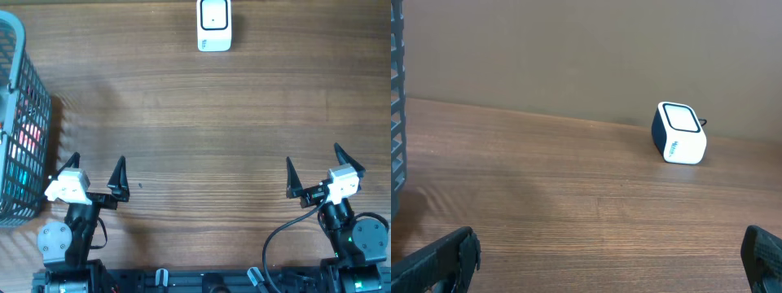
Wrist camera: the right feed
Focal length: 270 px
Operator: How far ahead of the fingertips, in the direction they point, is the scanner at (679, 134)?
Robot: Approximately 0.403 m
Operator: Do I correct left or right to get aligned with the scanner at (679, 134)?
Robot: Right
